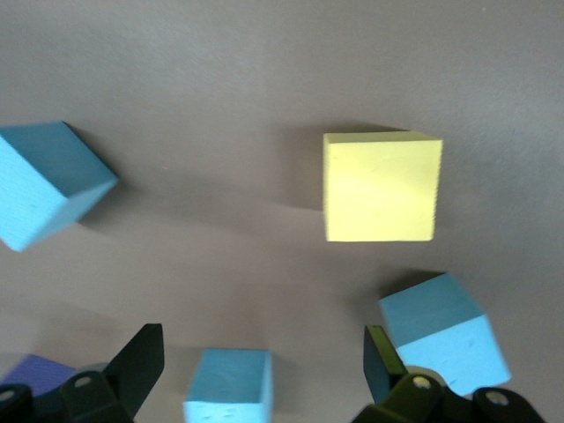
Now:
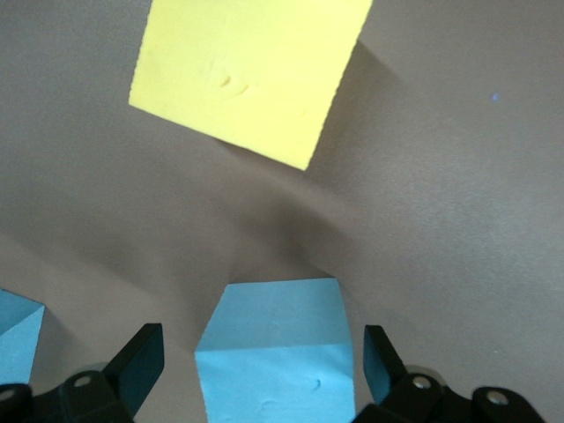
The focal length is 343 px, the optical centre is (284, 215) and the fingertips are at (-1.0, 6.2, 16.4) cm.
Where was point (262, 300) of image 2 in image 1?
[411, 303]
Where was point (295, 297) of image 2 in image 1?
[430, 294]
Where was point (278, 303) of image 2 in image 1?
[424, 302]
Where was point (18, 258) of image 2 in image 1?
[245, 328]
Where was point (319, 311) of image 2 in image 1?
[453, 298]
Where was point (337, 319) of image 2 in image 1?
[466, 301]
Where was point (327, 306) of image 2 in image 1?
[453, 293]
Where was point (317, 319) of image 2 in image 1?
[455, 304]
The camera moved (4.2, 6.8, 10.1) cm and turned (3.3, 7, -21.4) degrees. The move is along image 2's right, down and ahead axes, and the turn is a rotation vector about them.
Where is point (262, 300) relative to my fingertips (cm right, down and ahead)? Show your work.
Same point in image 1: (411, 303)
Lens distortion: small
Without the rotation = (411, 303) rotated by (-3.3, -7, 21.4) degrees = (325, 353)
Parallax in x = 325 - 262 = 63 px
Pixels from centre = 325 - 284 = 41 px
Depth = (focal length * move right - pixels from centre * move ahead) / parallax = (343 * 4.2 - 41 * 10.1) / 63 = (1440.6 - 414.1) / 63 = 1026.5 / 63 = 16.3 cm
Right of the camera = (x - centre x) * depth / focal length = (262 - 284) * 16.3 / 343 = -1.0 cm
Down from the camera = (y - centre y) * depth / focal length = (300 - 215) * 16.3 / 343 = 4.0 cm
Offset = (right, down, depth) - fingertips = (-1.0, 4.0, 16.3) - (-1.0, 6.2, 16.4) = (0.0, -2.2, -0.1) cm
Between the fingers? no
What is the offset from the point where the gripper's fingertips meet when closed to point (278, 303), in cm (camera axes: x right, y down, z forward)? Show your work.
Same point in image 1: (424, 302)
Lens distortion: small
Without the rotation = (424, 302) rotated by (-3.3, -7, 21.4) degrees = (337, 357)
Parallax in x = 337 - 278 = 59 px
Pixels from centre = 337 - 284 = 53 px
Depth = (focal length * move right - pixels from centre * move ahead) / parallax = (343 * 4.2 - 53 * 10.1) / 59 = (1440.6 - 535.3) / 59 = 905.3 / 59 = 15.3 cm
Right of the camera = (x - centre x) * depth / focal length = (278 - 284) * 15.3 / 343 = -0.3 cm
Down from the camera = (y - centre y) * depth / focal length = (303 - 215) * 15.3 / 343 = 3.9 cm
Offset = (right, down, depth) - fingertips = (-0.3, 3.9, 15.3) - (-1.0, 6.2, 16.4) = (0.7, -2.3, -1.1) cm
Between the fingers? no
